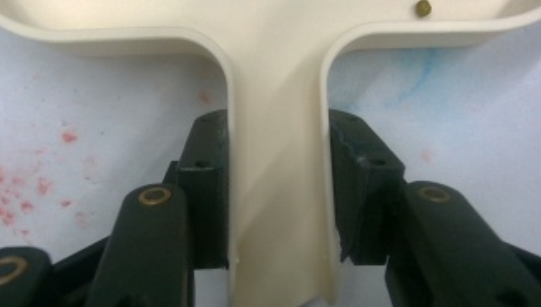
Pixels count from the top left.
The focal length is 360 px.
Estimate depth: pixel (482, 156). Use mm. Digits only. 113
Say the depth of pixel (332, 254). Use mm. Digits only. 92
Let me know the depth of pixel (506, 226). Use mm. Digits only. 111
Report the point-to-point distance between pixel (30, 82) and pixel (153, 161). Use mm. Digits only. 49
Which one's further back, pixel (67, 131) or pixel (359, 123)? pixel (67, 131)
